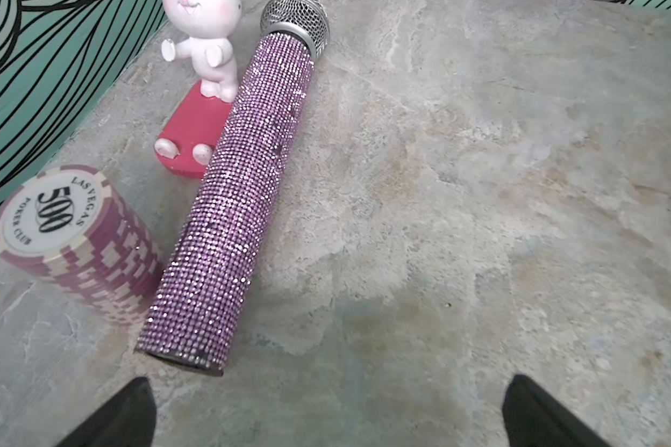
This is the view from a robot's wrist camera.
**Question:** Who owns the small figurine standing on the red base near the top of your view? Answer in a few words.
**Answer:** Can't tell from the photo

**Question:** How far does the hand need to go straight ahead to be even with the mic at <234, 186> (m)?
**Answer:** About 0.097 metres along the axis.

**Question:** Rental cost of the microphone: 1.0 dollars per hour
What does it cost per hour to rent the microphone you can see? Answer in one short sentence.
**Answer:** Renting the microphone costs 1.0 dollars per hour.

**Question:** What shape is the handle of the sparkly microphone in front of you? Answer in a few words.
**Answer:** A long cylinder

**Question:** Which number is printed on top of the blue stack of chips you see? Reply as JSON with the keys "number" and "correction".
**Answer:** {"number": 500, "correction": "The stack is pink and cream, not blue."}

